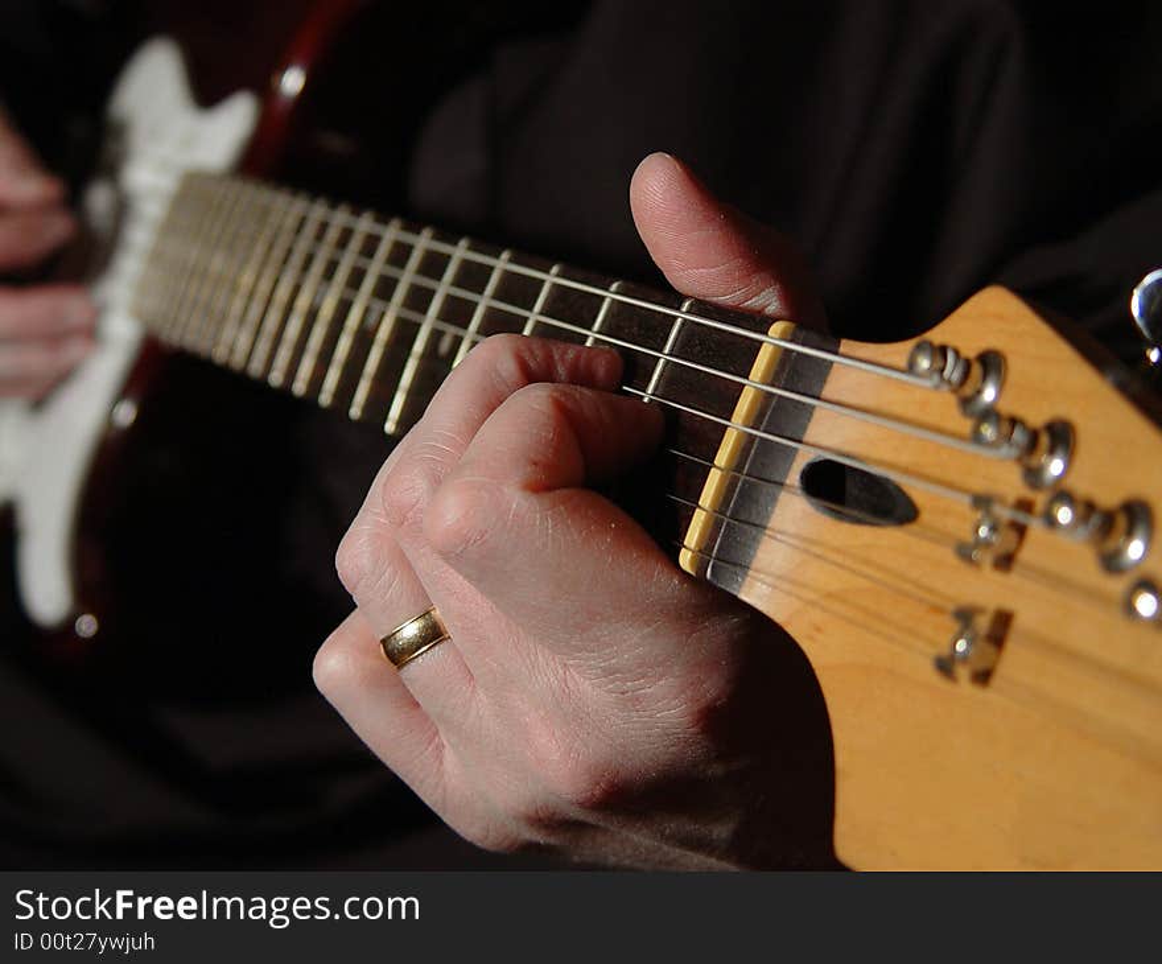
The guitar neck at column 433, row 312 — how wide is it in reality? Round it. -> 0.04 m
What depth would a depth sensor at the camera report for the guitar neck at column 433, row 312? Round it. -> 0.36 m
